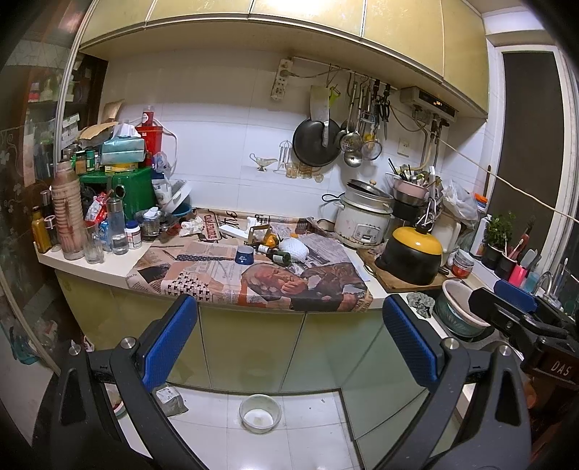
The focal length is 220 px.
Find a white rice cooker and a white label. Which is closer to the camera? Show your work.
White rice cooker: at (364, 211), depth ≈ 86.3 cm
White label: at (165, 394), depth ≈ 73.2 cm
Compare the depths: 73.2 < 86.3
Closer: white label
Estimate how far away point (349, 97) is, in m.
0.831
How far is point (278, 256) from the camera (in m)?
0.724
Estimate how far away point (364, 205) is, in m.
0.861
